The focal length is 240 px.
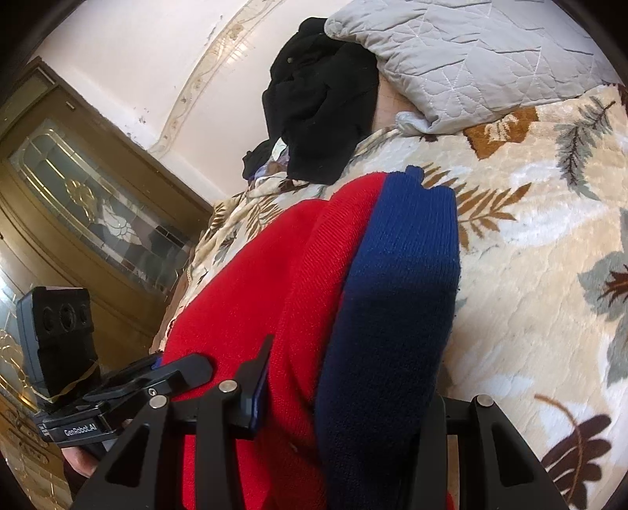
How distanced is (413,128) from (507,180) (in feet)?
0.612

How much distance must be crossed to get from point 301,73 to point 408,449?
2.284ft

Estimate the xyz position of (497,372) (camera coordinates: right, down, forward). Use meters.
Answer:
(0.116, 0.071, 0.105)

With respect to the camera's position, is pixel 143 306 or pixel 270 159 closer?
pixel 270 159

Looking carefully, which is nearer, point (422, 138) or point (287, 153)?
point (422, 138)

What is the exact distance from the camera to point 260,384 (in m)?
0.076

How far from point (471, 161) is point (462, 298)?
0.174m

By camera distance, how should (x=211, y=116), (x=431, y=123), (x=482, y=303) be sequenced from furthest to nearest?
(x=211, y=116) → (x=431, y=123) → (x=482, y=303)

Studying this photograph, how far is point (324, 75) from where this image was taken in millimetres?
409

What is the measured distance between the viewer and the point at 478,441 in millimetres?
43

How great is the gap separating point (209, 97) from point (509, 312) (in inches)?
44.34

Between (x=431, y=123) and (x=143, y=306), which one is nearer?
(x=431, y=123)

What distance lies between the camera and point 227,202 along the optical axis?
73.8cm

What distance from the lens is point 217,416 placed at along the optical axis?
57 millimetres

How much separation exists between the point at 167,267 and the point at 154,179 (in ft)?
1.570

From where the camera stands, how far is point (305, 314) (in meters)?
0.072

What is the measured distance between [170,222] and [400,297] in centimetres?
128.5

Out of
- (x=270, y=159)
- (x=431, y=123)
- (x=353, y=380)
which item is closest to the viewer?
(x=353, y=380)

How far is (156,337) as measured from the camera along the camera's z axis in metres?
0.604

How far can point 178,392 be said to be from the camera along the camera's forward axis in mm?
101

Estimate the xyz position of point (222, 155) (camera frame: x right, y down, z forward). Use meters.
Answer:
(-0.440, -0.490, 1.047)

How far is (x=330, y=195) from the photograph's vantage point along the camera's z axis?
1.323 feet

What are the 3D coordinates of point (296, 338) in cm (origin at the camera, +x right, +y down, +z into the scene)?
(-0.5, 2.6, 7.2)
